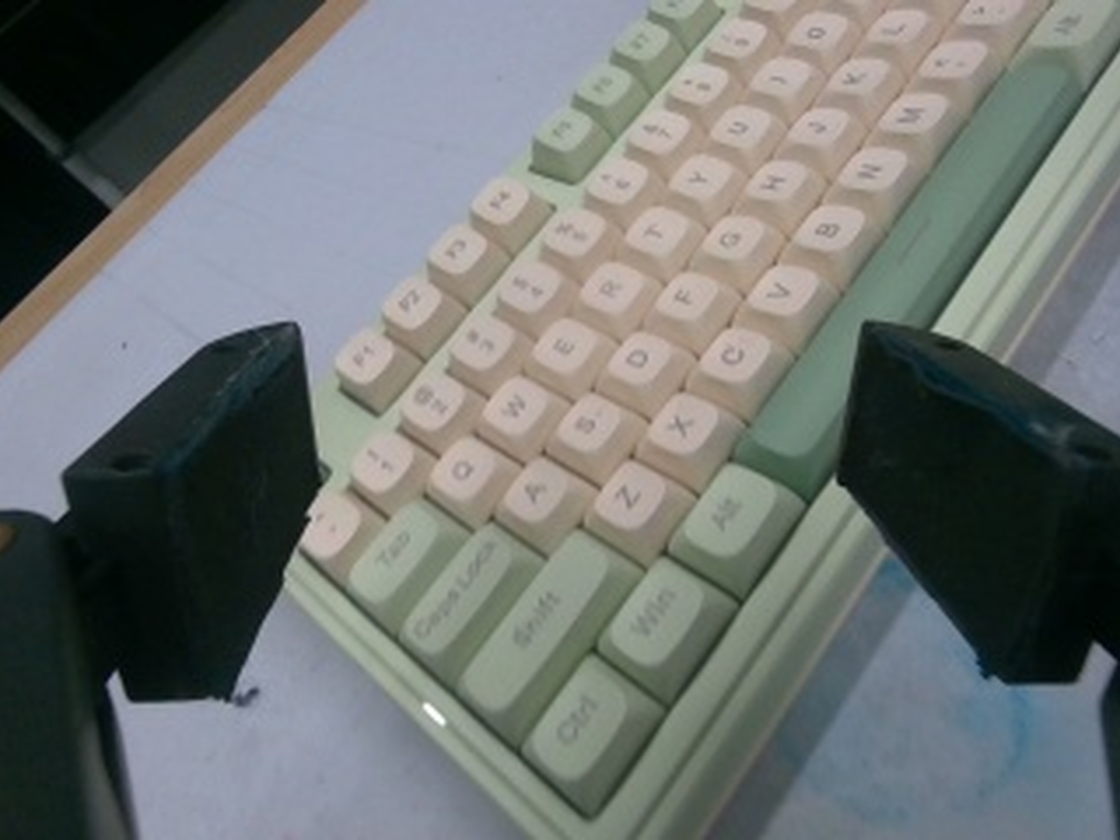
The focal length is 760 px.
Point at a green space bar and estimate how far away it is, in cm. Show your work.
Position in the image: (908, 281)
Edge pixels: (879, 249), (948, 296)
Span in pixels = √((948 − 879)² + (296 − 249)²) = 83 px
True span ≈ 1.7 cm
Distance from the camera = focal length × true span ÷ span in pixels = 760 × 1.7 ÷ 83 = 15.6 cm
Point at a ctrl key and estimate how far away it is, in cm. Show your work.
Position in the image: (596, 726)
Edge pixels: (555, 784), (627, 685)
Span in pixels = √((627 − 555)² + (784 − 685)²) = 122 px
True span ≈ 2.1 cm
Distance from the camera = focal length × true span ÷ span in pixels = 760 × 2.1 ÷ 122 = 13.1 cm
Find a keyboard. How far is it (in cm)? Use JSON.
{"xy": [586, 558], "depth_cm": 14.9}
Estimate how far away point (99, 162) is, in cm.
144.0
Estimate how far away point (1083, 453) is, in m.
0.07
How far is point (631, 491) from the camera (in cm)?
15.3
